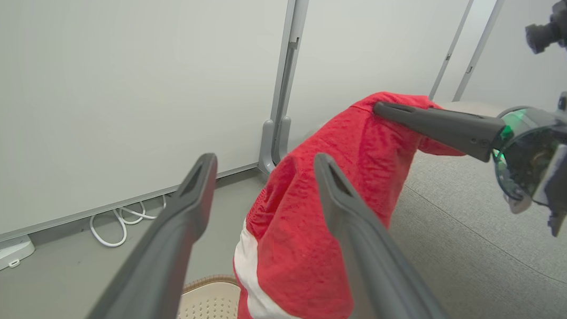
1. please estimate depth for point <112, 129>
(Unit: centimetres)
I'd say 55.3cm.
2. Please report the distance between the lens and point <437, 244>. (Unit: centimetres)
Roughly 40.1cm from the viewpoint.
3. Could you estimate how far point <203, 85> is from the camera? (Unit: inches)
Estimated at 25.1in.
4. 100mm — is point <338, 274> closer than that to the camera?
no
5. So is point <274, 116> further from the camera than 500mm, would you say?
yes
